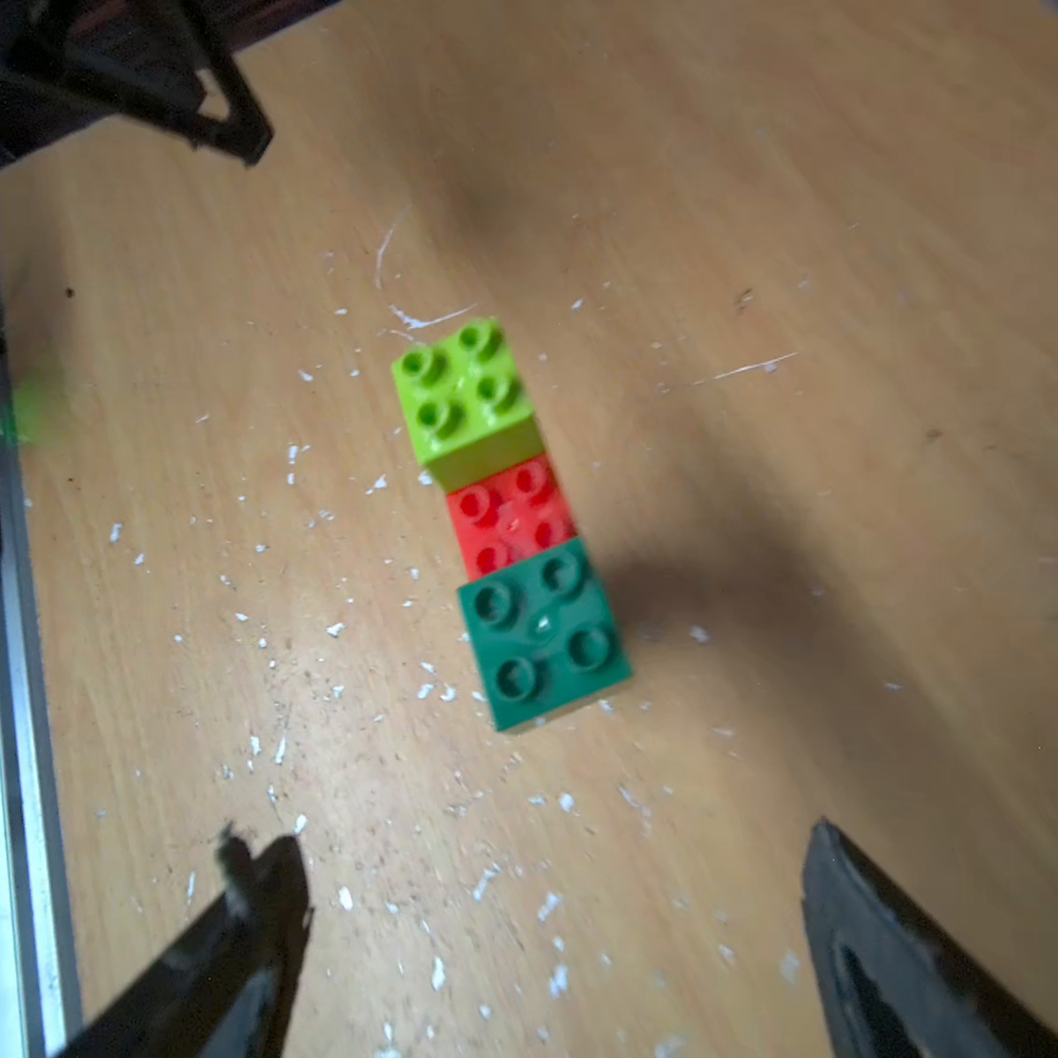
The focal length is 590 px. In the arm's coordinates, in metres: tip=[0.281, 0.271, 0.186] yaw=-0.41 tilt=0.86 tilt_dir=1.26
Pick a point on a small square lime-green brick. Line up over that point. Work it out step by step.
Small square lime-green brick: at (469, 413)
Where the gripper would land: (589, 814)
Gap right in the image ≈ -0.023 m
Gap up in the image ≈ 0.093 m
Image right, in the arm's axes = (cos(yaw), sin(yaw)) = (cos(-0.41), sin(-0.41)) = (0.917, -0.399)
Image up, in the arm's axes = (-sin(yaw), cos(yaw)) = (0.399, 0.917)
Move = gap right · image right + gap up · image up = -0.023 · (0.917, -0.399) + 0.093 · (0.399, 0.917) = (0.016, 0.094) m
Target = tip + move = (0.281, 0.271) + (0.016, 0.094) = (0.297, 0.365) m
Distance to move = √(0.016² + 0.094²) = 0.095 m
Already lined up (within 0.02 m)? 0.095 ≥ 0.02, so no
